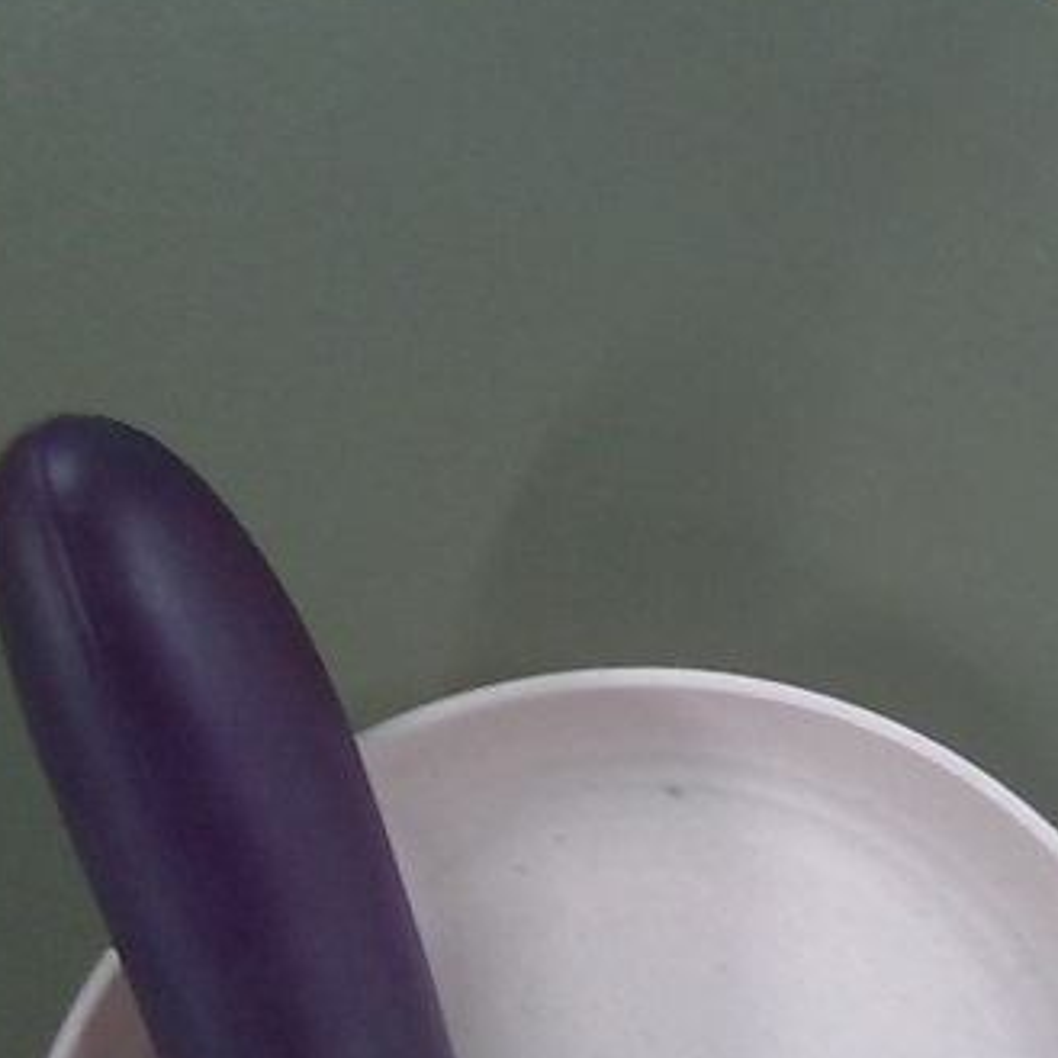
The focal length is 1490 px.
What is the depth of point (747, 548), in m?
0.270
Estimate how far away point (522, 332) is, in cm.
27.0
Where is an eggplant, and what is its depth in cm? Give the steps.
Location: (188, 721)
Edge pixels: (134, 991), (403, 894)
Span in the image = √((403 - 134)² + (991 - 894)²) = 286 px
Real span ≈ 3.9 cm
Depth = focal length × real span / span in the image = 1490 × 3.9 / 286 = 20.3 cm
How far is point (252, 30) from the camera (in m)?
0.269
